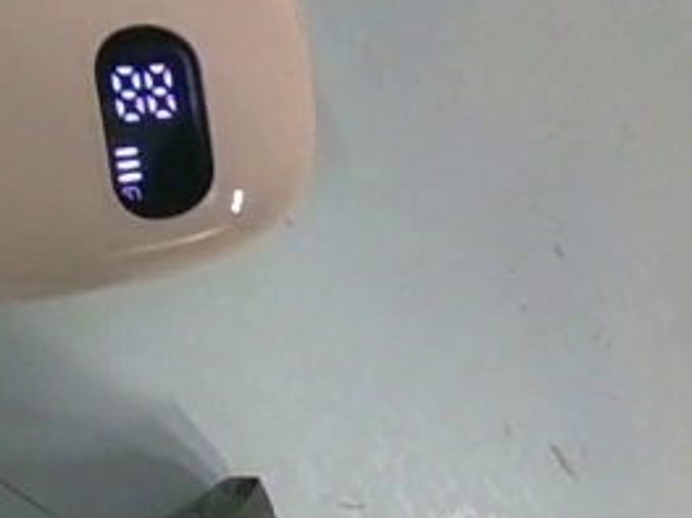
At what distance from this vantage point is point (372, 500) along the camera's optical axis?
16.8 centimetres

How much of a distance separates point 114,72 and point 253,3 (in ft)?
0.061

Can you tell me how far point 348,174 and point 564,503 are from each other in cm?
7.7

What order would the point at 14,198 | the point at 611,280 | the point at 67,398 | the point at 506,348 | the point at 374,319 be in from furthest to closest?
1. the point at 611,280
2. the point at 506,348
3. the point at 374,319
4. the point at 67,398
5. the point at 14,198

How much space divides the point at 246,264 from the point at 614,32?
9.3 cm

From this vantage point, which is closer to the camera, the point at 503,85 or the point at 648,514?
the point at 503,85

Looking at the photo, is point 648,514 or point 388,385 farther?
point 648,514

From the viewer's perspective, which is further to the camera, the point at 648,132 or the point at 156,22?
the point at 648,132

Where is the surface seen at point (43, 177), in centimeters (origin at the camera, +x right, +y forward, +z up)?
(-2.7, 10.9, 0.7)

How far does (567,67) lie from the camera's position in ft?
0.648

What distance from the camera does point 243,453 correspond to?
152 mm

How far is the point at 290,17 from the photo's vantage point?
128mm

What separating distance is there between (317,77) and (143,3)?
1.89 inches

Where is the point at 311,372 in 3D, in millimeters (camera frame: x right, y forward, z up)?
(-4, 160, -16)

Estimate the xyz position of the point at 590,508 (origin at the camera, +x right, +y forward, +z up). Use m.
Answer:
(0.046, 0.206, -0.047)

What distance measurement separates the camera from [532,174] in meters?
0.191

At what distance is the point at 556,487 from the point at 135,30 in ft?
0.393

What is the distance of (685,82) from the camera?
0.224m

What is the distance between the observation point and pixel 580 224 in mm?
201

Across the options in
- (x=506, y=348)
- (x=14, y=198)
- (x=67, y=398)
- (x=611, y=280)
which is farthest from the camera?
(x=611, y=280)

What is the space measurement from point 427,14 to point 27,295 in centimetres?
8.3

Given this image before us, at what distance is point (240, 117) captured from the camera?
4.79 inches

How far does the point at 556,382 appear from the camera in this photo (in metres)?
0.197
